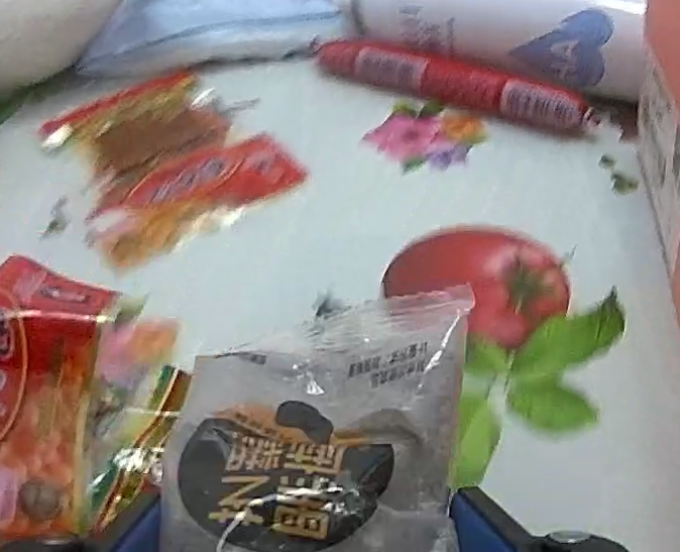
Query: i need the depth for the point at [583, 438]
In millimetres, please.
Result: Approximately 214 mm.
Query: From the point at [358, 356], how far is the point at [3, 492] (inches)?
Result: The distance is about 4 in.
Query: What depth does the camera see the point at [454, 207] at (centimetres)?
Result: Close to 30 cm.
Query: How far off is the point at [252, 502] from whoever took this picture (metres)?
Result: 0.12 m or so.
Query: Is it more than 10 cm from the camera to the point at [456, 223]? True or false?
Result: true
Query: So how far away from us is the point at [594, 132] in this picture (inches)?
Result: Its depth is about 13 in.
